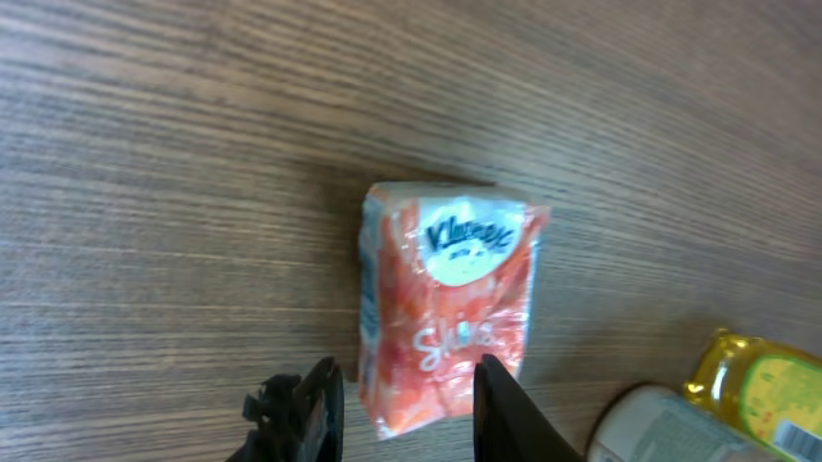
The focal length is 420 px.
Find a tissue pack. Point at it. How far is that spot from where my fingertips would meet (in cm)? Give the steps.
Where the fingertips would meet: pixel (407, 379), depth ≈ 9.5 cm
Tissue pack: pixel (442, 302), depth ≈ 11.5 cm
Ahead = object depth − fingertip depth = 11.5 − 9.5 = 2.0 cm
Right of the fingertips ≈ 0.9 cm
Down from the fingertips ≈ -1.4 cm
Straight-line distance = √(ahead² + right² + down²) = √(2.0² + 0.9² + (-1.4)²) = 2.6 cm
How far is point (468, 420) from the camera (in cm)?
17.5
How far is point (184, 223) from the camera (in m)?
0.109
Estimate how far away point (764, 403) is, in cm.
21.7
